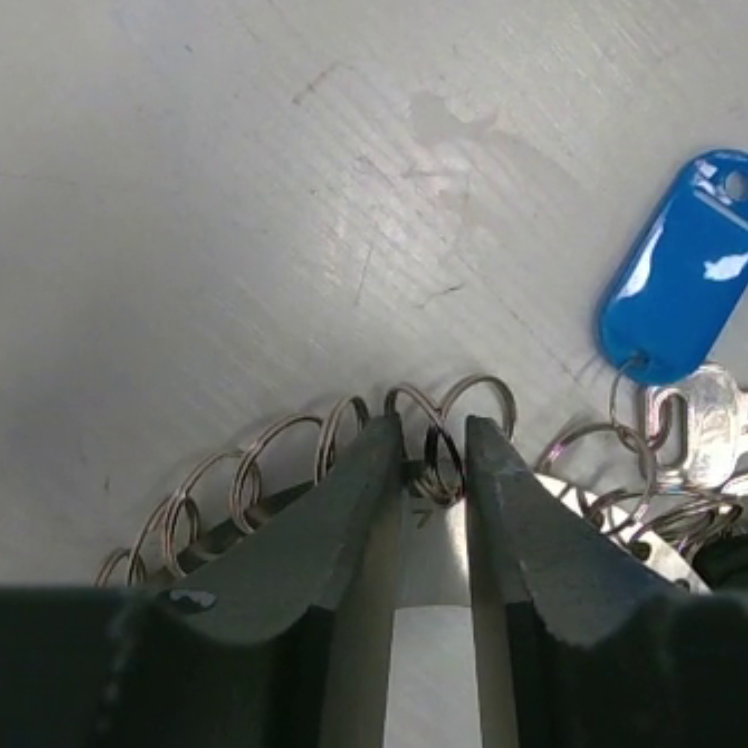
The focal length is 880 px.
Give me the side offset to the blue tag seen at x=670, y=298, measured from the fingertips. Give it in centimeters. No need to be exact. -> From here, 4 centimeters to the right.
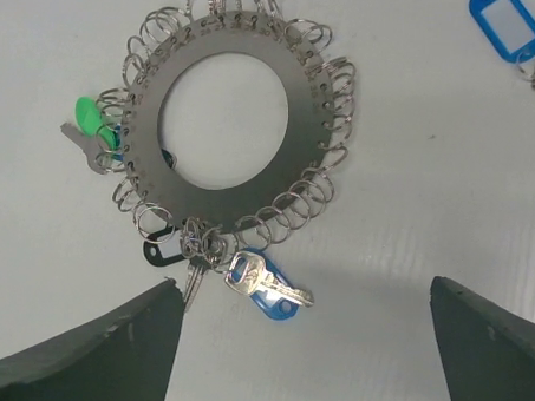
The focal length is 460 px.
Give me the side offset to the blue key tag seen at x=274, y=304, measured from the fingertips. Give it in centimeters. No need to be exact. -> From here, 2 centimeters to the left.
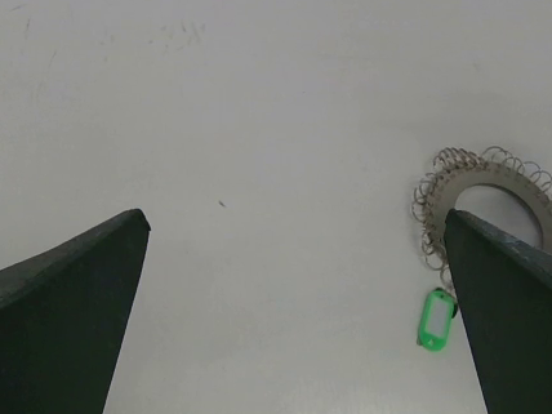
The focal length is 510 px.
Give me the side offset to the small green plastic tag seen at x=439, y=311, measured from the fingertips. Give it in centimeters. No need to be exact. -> From here, 11 centimeters to the right.
